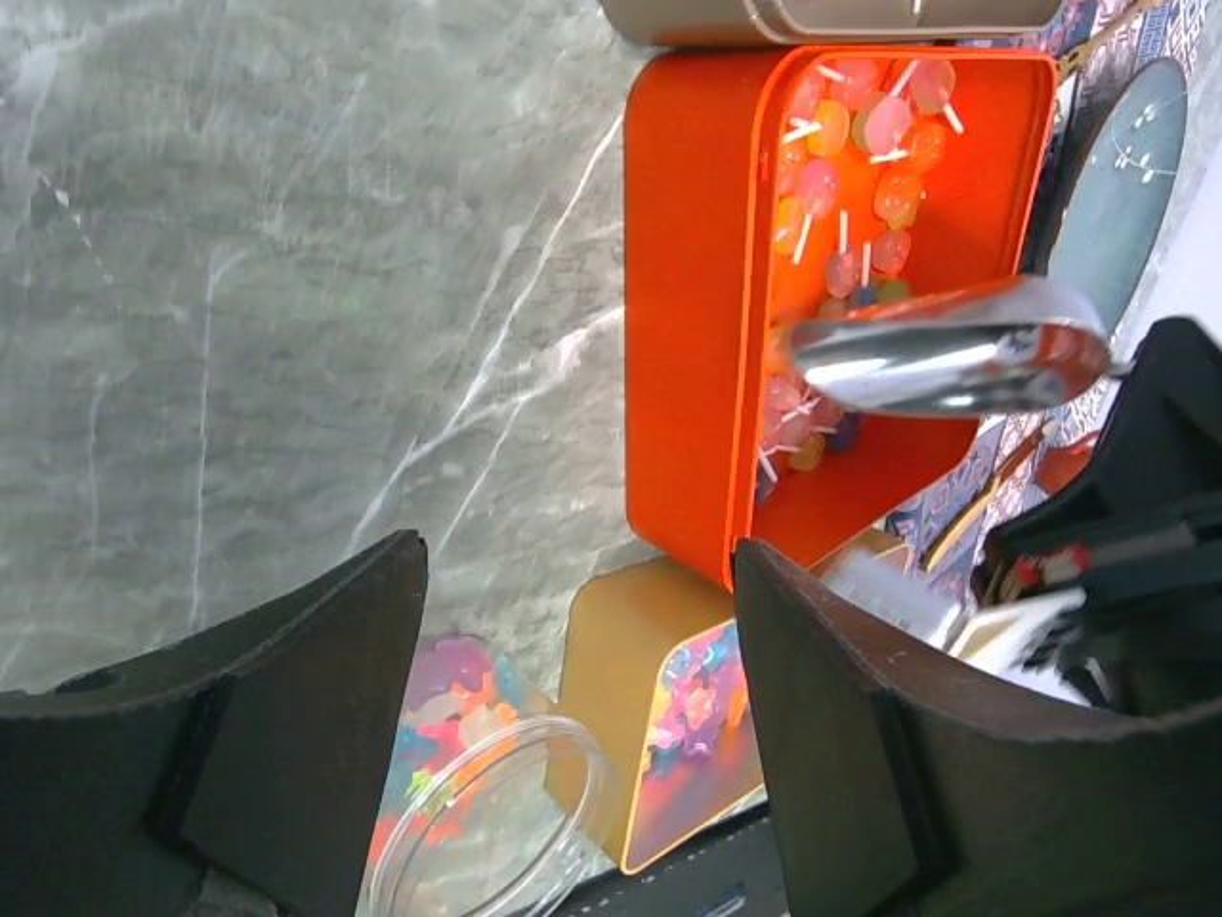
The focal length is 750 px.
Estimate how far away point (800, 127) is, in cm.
27.3
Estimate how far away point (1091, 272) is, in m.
0.542
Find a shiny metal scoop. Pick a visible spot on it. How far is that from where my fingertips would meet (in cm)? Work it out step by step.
Where the fingertips would meet: at (578, 552), depth ≈ 14.9 cm
Shiny metal scoop: at (1016, 344), depth ≈ 26.7 cm
Forward = object depth − fingertip depth = 26.7 − 14.9 = 11.8 cm
Right of the fingertips ≈ 15.3 cm
Down from the fingertips ≈ -6.0 cm
Total distance = √(forward² + right² + down²) = √(11.8² + 15.3² + (-6.0)²) = 20.2 cm
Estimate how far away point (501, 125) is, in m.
0.207
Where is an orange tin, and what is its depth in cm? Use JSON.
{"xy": [707, 287], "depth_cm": 22.9}
